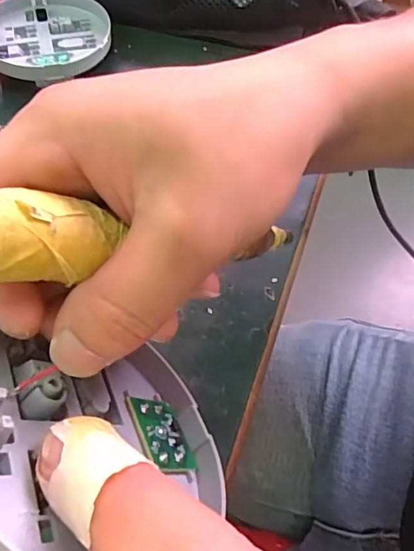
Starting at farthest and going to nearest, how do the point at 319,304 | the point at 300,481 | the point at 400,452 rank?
the point at 319,304 → the point at 300,481 → the point at 400,452

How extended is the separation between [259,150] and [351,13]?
1.083ft

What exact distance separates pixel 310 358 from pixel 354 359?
37 millimetres

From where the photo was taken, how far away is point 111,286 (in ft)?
0.454

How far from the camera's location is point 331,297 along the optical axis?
102.6 centimetres

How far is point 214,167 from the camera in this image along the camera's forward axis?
13.8cm

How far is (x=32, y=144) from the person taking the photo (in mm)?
134

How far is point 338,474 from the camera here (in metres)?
0.379

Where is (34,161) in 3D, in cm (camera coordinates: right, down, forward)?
(-4.9, -3.2, 13.4)

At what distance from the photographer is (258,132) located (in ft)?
0.476

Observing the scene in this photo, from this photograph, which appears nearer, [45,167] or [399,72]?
[45,167]

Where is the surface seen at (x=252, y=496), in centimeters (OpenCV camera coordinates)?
(3.8, 18.4, 42.8)

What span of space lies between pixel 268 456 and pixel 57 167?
0.351 meters

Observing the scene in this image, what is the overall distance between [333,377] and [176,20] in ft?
1.064

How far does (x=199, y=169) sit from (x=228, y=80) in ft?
0.116

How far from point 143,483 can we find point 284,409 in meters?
0.315

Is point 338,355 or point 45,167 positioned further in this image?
point 338,355

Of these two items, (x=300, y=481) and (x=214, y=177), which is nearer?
(x=214, y=177)

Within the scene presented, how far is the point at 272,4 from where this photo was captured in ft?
1.249

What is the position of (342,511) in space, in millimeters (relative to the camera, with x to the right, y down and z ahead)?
(95, 166, 366)

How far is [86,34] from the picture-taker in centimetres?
38.6

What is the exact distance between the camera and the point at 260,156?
14.5 centimetres

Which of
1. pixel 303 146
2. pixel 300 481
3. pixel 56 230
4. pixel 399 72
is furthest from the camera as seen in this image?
pixel 300 481
